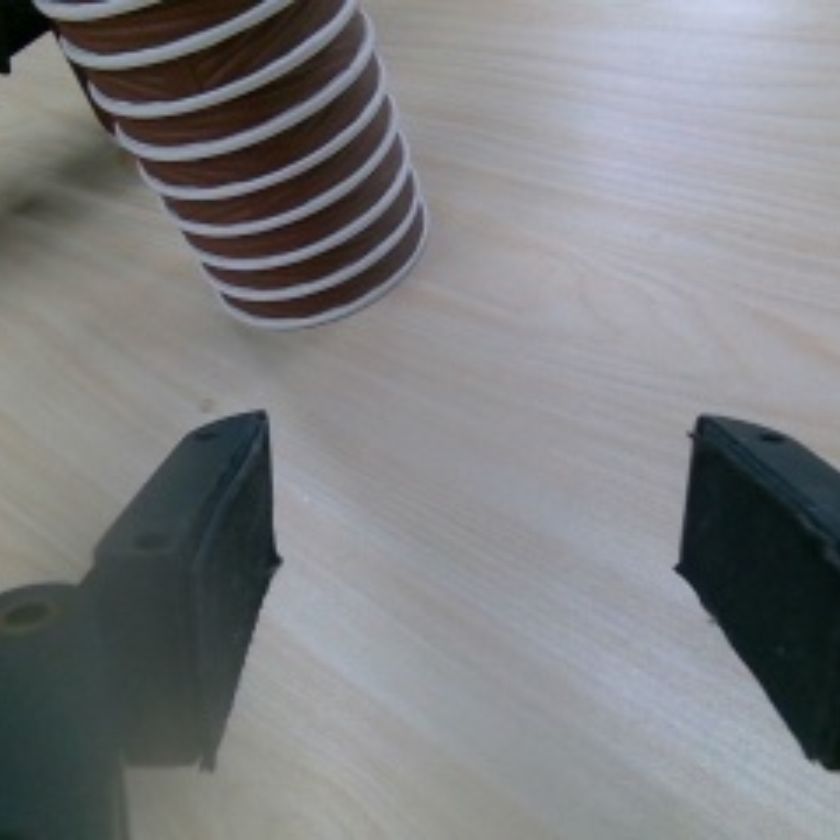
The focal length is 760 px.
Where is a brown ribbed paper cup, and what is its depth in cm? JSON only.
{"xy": [236, 85], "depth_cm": 20.2}
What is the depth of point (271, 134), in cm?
21.5
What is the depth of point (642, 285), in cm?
24.0
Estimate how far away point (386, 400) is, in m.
0.239
